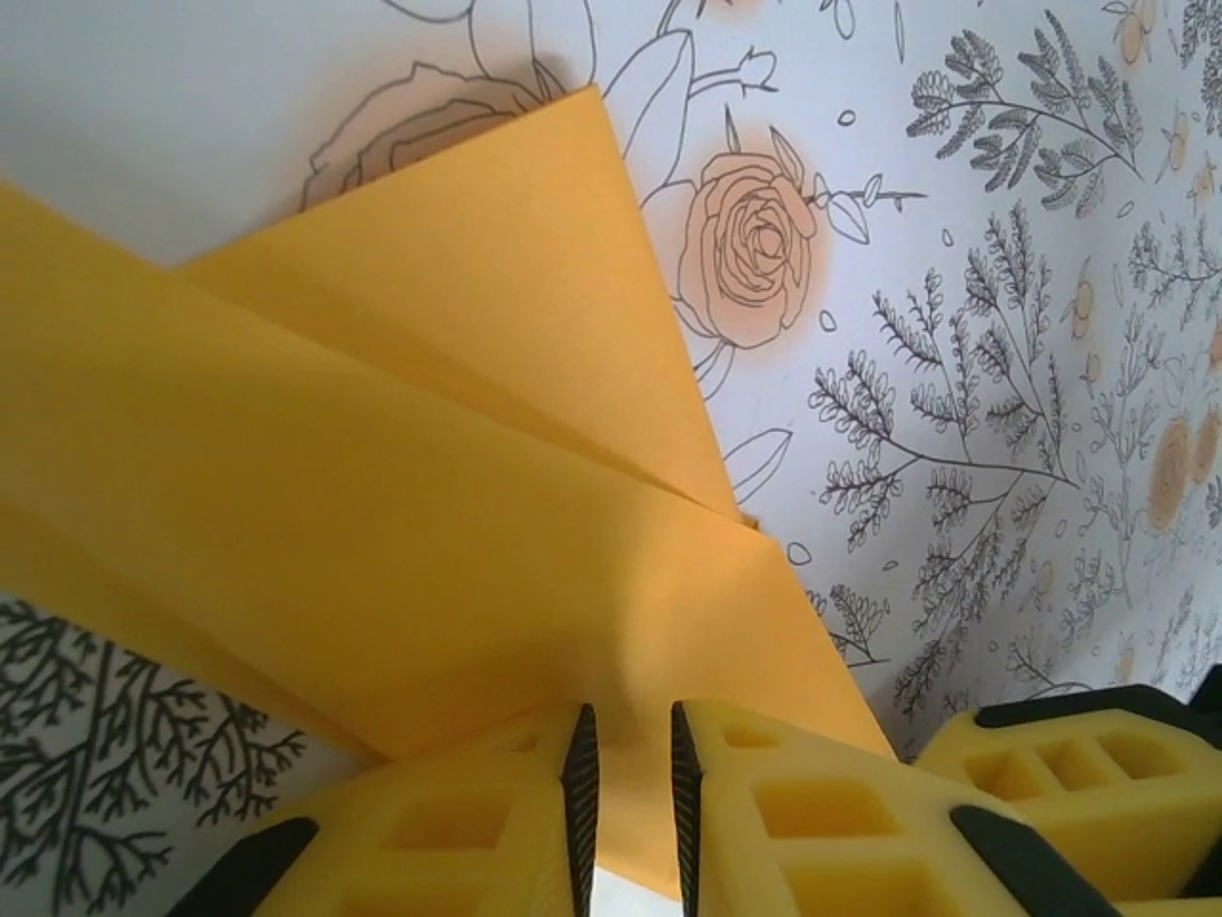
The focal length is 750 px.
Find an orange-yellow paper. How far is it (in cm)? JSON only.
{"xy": [375, 469], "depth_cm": 7.1}
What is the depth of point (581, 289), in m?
0.082
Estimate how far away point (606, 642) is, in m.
0.092
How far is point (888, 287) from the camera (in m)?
0.124
